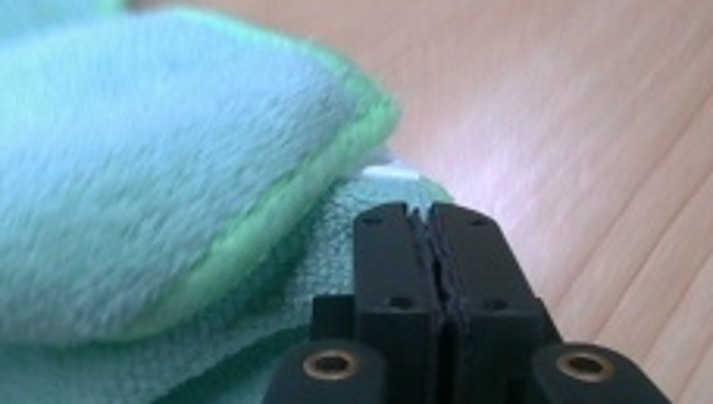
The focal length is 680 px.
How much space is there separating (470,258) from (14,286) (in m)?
0.066

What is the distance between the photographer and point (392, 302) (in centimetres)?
8.3

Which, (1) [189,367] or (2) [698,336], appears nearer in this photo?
(1) [189,367]

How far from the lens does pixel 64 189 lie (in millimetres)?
103

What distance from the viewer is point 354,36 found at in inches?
7.29

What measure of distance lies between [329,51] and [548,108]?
0.058 meters

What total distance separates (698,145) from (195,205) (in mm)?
125

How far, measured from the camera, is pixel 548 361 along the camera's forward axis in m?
0.074

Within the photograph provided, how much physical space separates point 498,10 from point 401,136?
5.0cm

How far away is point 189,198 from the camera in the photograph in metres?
0.106

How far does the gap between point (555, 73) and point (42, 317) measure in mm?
135

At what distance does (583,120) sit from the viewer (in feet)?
0.560

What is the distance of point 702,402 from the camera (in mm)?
133

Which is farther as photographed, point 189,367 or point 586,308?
point 586,308

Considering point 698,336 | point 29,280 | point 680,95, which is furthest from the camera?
point 680,95

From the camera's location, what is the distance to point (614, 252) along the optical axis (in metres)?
0.151

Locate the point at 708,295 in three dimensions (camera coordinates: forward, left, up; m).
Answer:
(0.146, -0.078, -0.021)

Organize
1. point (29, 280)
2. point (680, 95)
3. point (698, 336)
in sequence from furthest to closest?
1. point (680, 95)
2. point (698, 336)
3. point (29, 280)

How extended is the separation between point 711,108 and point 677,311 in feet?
0.194

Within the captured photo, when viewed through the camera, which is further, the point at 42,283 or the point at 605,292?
the point at 605,292

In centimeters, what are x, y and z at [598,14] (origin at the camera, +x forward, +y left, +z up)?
(18.9, -6.6, 5.1)

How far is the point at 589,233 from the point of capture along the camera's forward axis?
6.06 inches

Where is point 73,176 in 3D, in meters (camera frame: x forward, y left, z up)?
(0.104, 0.043, 0.004)
